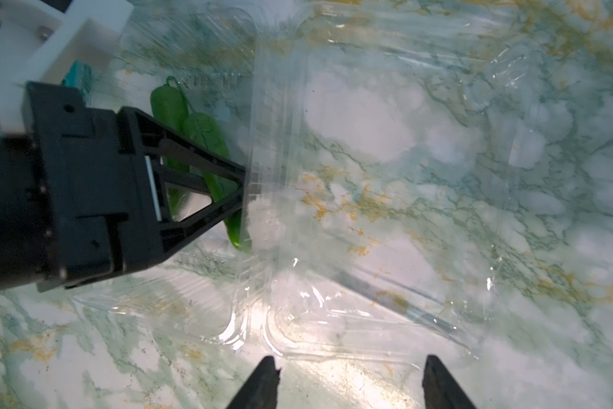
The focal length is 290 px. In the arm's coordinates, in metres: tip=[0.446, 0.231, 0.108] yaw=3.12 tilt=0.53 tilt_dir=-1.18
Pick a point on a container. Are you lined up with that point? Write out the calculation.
Container: at (364, 107)
Spot straight below the gripper: (375, 296)
Error right in the image ~ -0.006 m
Error up in the image ~ 0.112 m
Image right, in the arm's axes = (cos(yaw), sin(yaw)) = (cos(3.12), sin(3.12)) = (-1.000, 0.022)
Image up, in the arm's axes = (-sin(yaw), cos(yaw)) = (-0.022, -1.000)
Move = error right * image right + error up * image up = -0.006 * (-1.000, 0.022) + 0.112 * (-0.022, -1.000) = (0.004, -0.112) m
Goal = tip + move = (0.446, 0.231) + (0.004, -0.112) = (0.450, 0.119) m
Distance to move = sqrt(0.004**2 + (-0.112)**2) = 0.112 m
Lined up (within 0.02 m)? 0.112 >= 0.02, so no
